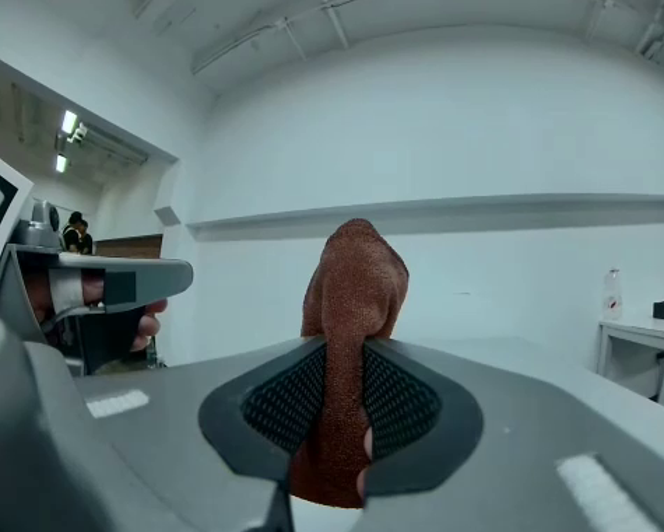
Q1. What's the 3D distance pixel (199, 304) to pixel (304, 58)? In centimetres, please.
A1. That's roughly 238 centimetres.

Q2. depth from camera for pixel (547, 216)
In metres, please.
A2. 0.78 metres from the camera.

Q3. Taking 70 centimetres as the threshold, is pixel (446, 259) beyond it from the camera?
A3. yes

